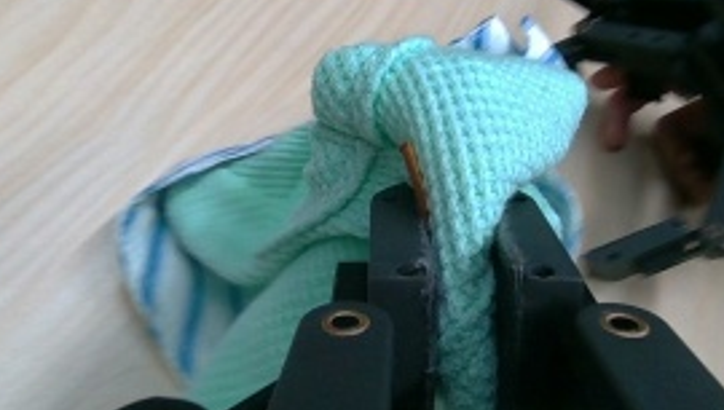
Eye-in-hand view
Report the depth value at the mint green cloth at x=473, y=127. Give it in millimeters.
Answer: approx. 95 millimeters
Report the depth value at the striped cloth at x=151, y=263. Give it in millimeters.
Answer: approx. 178 millimeters
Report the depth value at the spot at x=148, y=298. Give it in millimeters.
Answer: approx. 172 millimeters
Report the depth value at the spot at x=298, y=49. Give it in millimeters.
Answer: approx. 261 millimeters
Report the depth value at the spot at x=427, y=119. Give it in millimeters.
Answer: approx. 96 millimeters
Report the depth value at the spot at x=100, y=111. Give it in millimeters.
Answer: approx. 207 millimeters
